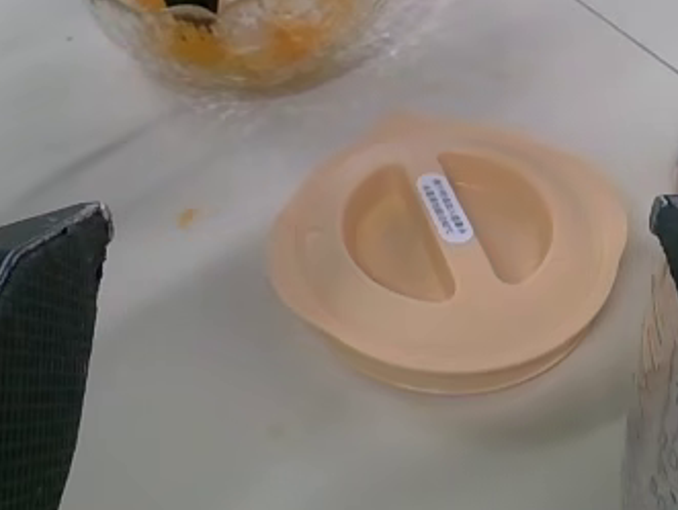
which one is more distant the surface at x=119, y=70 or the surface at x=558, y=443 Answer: The surface at x=119, y=70.
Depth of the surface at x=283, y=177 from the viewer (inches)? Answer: 14.9 inches.
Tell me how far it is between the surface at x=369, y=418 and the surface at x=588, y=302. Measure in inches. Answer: 3.5 inches.
